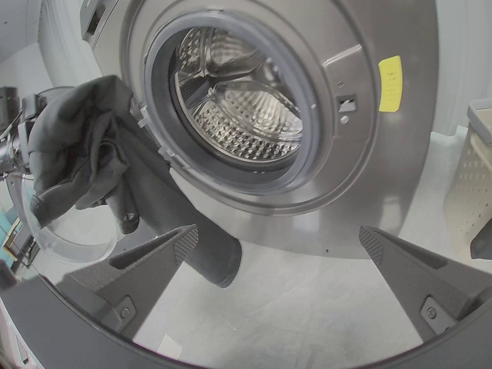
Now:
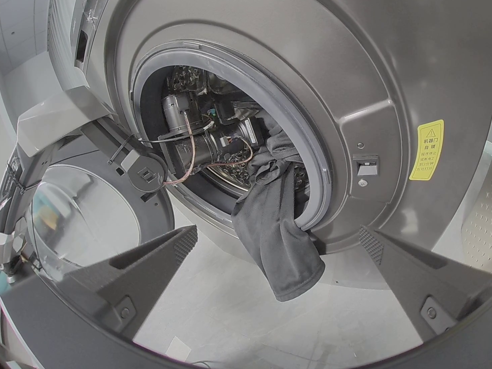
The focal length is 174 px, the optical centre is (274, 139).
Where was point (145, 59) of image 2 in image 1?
[166, 23]
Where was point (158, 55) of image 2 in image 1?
[180, 18]
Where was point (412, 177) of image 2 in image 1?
[381, 108]
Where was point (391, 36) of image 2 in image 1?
[355, 0]
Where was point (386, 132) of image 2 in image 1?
[358, 71]
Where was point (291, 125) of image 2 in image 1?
[287, 67]
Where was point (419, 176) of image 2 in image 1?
[387, 107]
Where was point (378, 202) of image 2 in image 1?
[359, 141]
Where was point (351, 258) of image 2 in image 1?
[340, 215]
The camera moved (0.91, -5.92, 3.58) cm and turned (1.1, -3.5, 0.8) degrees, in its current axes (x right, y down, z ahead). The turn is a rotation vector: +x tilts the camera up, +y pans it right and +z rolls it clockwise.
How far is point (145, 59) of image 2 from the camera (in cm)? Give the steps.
Match in image 1: (166, 23)
Lens distortion: too large to triangulate
Depth by eye ≈ 15.8 cm
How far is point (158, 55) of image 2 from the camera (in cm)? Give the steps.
Match in image 1: (180, 18)
Lens distortion: too large to triangulate
Depth by eye ≈ 14.7 cm
